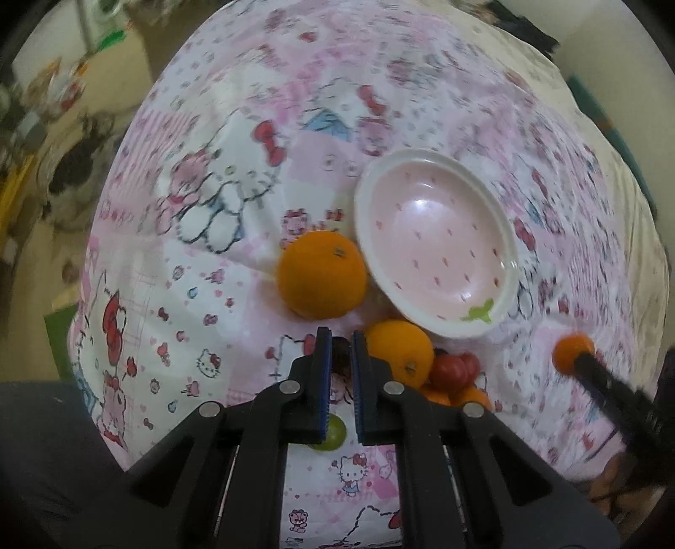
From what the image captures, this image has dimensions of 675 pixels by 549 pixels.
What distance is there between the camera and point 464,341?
225 mm

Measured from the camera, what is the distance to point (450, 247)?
0.838ft

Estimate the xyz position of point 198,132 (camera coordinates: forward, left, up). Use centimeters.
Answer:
(19.4, 13.2, 13.1)

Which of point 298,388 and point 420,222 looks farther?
point 420,222

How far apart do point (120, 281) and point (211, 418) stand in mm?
173

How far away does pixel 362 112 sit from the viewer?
10.34 inches

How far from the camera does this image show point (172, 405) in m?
0.133

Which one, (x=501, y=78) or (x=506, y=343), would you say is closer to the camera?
(x=506, y=343)

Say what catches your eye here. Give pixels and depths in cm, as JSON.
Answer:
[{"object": "bowl", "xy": [435, 237], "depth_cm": 25.3}, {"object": "green fruit", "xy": [333, 433], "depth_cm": 15.0}]

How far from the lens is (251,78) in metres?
0.214

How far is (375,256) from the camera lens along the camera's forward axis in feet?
0.669

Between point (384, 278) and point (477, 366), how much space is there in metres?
0.118

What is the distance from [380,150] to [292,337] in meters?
0.205

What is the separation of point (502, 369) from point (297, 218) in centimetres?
25.5

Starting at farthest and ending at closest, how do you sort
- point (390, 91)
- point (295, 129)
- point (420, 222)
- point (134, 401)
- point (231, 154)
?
point (390, 91)
point (420, 222)
point (295, 129)
point (231, 154)
point (134, 401)

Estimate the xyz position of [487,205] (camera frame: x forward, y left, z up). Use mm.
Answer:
(267, -176, 78)

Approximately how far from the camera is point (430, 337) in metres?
0.218

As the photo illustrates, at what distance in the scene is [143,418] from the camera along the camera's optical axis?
0.401 feet
